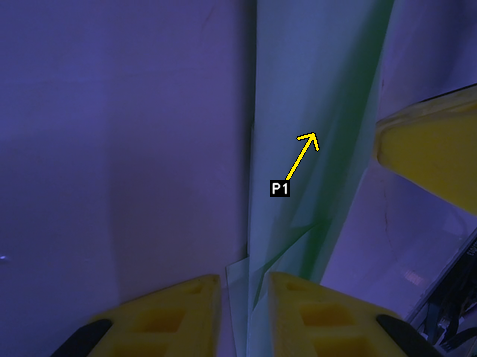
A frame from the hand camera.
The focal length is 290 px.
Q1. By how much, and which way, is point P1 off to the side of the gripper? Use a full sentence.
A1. Lining my fingers up with point P1 takes a sideways move of 23 millimeters to the right.

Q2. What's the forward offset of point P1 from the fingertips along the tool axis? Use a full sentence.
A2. Point P1 lies ahead of the gripper tips, along the gripper axis, by 25 millimeters.

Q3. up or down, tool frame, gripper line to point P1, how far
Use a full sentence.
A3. To line the gripper up with point P1 in its own frame, it must move 43 millimeters up.

